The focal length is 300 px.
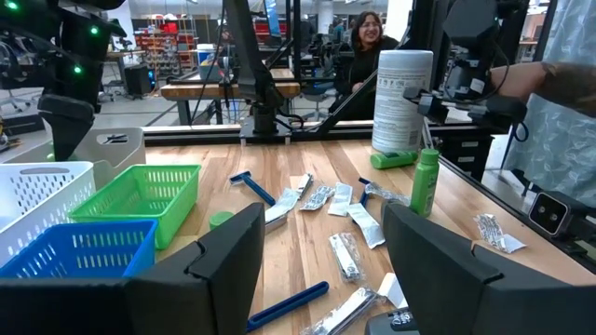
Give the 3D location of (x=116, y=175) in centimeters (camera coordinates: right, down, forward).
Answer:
(-28.0, 0.7, 45.9)

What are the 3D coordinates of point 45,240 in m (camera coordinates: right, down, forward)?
(-0.259, 0.071, 0.304)

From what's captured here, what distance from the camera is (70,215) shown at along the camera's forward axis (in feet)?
1.11

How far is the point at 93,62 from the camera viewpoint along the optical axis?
42.1 centimetres

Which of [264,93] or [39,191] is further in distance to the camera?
[264,93]

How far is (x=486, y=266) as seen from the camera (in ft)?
0.21

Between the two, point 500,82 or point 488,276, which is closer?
point 488,276

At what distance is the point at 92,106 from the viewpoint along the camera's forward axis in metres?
0.40

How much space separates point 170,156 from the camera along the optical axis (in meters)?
0.67

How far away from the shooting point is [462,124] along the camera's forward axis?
79.0cm

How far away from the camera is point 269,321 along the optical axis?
276 mm

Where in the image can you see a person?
(365,46)

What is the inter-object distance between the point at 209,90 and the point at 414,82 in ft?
4.03

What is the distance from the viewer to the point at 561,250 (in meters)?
0.36

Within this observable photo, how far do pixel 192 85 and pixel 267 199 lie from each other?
136.1 cm

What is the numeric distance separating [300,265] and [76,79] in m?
0.39

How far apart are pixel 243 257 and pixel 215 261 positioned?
12 mm

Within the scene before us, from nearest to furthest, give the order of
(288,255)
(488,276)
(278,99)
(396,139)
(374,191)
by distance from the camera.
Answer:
(488,276), (288,255), (374,191), (396,139), (278,99)
